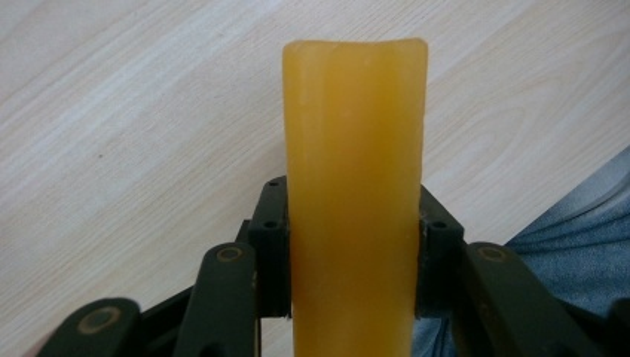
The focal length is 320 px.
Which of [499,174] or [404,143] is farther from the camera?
[499,174]

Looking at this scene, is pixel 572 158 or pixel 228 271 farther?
pixel 572 158

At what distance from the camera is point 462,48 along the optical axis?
185mm

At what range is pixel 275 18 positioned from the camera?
0.168 metres

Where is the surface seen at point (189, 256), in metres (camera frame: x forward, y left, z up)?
(0.178, 0.069, -0.043)

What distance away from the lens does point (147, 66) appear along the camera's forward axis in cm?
16.2

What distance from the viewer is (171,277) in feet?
0.583

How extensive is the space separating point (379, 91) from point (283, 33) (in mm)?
121

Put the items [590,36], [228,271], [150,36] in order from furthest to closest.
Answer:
[590,36]
[150,36]
[228,271]

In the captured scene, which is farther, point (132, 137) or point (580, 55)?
point (580, 55)

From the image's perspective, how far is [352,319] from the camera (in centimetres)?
8.0

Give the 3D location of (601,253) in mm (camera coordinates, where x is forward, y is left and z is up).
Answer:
(267, -238, -62)

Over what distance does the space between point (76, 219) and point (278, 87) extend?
126 mm

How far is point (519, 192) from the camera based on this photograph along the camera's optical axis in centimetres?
20.2

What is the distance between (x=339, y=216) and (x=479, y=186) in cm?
15.6

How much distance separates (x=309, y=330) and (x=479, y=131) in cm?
16.3

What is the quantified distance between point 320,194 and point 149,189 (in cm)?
13.0

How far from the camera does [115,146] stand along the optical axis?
0.165 metres

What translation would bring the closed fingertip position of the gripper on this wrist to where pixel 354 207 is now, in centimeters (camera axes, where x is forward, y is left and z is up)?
(-4.0, 0.1, 0.1)

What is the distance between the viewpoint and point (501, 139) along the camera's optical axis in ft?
0.643

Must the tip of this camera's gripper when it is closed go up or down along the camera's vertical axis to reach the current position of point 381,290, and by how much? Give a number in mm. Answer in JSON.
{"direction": "down", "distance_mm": 20}

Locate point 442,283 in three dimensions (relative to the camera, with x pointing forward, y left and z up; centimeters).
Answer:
(7.8, -3.1, -2.5)

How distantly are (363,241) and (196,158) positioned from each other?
0.407 feet

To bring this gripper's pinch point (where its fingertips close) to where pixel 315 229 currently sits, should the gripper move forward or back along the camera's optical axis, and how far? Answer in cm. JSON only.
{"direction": "back", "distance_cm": 3.7}

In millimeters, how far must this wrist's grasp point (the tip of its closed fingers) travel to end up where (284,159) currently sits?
72

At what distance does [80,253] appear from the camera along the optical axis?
16.9 cm

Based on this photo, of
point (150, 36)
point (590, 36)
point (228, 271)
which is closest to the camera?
point (228, 271)
